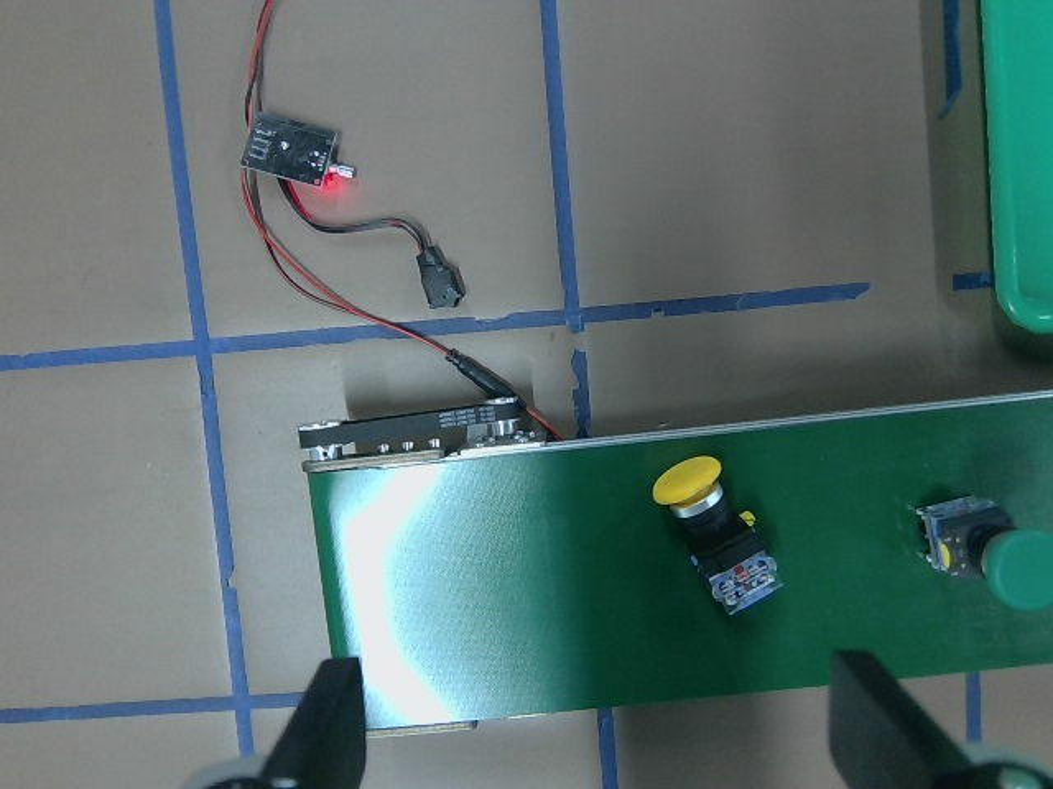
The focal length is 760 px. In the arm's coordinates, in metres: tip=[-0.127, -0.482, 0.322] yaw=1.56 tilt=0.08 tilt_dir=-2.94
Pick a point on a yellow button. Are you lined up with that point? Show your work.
Yellow button: at (688, 477)
Spot straight below the gripper: (565, 483)
Gap right in the image ≈ 0.067 m
Gap up in the image ≈ 0.003 m
Image right, in the arm's axes = (cos(yaw), sin(yaw)) = (cos(1.56), sin(1.56)) = (0.011, 1.000)
Image up, in the arm's axes = (-sin(yaw), cos(yaw)) = (-1.000, 0.011)
Move = gap right × image right + gap up × image up = 0.067 × (0.011, 1.000) + 0.003 × (-1.000, 0.011) = (-0.002, 0.067) m
Goal = tip + move = (-0.127, -0.482) + (-0.002, 0.067) = (-0.129, -0.415) m
Distance to move = √((-0.002)² + 0.067²) = 0.067 m
Lined up (within 0.02 m)? 0.067 ≥ 0.02, so no
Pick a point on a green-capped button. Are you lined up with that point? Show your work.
Green-capped button: at (1017, 558)
Spot straight below the gripper: (565, 483)
Gap right in the image ≈ 0.219 m
Gap up in the image ≈ -0.034 m
Image right, in the arm's axes = (cos(yaw), sin(yaw)) = (cos(1.56), sin(1.56)) = (0.011, 1.000)
Image up, in the arm's axes = (-sin(yaw), cos(yaw)) = (-1.000, 0.011)
Move = gap right × image right + gap up × image up = 0.219 × (0.011, 1.000) + (-0.034) × (-1.000, 0.011) = (0.036, 0.219) m
Goal = tip + move = (-0.127, -0.482) + (0.036, 0.219) = (-0.091, -0.263) m
Distance to move = √(0.036² + 0.219²) = 0.222 m
Lined up (within 0.02 m)? 0.222 ≥ 0.02, so no
